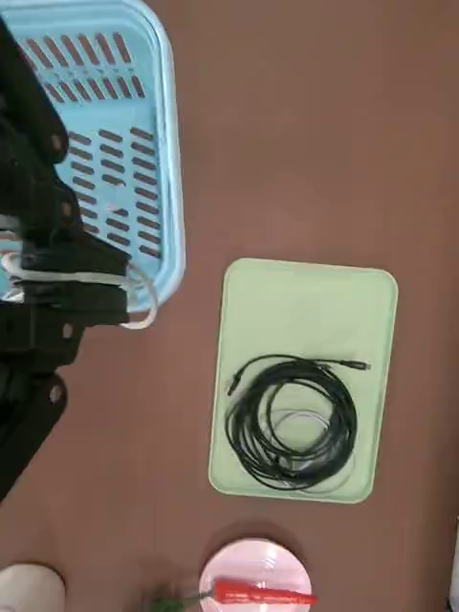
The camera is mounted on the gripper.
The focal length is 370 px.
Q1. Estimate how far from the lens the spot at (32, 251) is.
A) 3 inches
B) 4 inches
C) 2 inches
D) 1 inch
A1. B

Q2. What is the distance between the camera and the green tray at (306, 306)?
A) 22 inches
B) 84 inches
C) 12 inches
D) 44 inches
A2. A

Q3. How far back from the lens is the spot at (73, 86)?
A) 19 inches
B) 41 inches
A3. A

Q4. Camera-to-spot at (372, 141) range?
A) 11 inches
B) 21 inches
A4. B

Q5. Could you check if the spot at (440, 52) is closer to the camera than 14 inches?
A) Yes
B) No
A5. B

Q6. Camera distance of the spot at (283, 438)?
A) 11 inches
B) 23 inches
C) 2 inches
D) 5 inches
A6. B

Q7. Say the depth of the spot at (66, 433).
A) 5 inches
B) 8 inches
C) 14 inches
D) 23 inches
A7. D

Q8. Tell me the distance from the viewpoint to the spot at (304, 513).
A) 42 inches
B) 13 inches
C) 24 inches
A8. C

